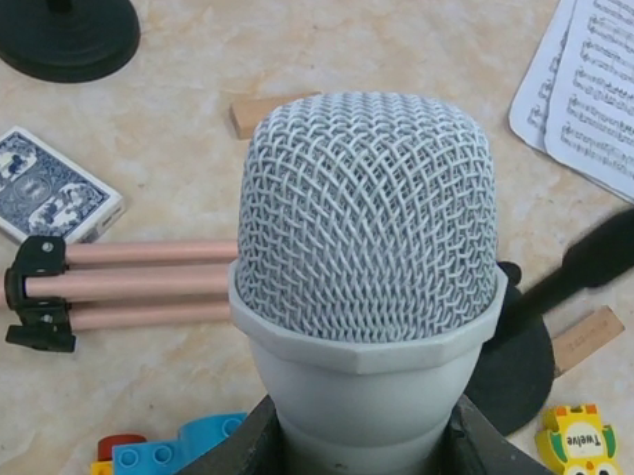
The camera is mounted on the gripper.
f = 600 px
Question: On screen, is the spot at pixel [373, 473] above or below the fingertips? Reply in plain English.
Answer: The spot at pixel [373, 473] appears below the fingertips in the 2D image.

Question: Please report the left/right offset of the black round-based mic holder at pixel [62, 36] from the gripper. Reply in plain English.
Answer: 9 in to the left, more or less.

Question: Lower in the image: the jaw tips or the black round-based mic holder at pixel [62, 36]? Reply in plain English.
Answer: In the image, the jaw tips appear lower than the black round-based mic holder at pixel [62, 36].

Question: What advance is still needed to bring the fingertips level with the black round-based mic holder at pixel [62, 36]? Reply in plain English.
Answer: The black round-based mic holder at pixel [62, 36]: 15 in.

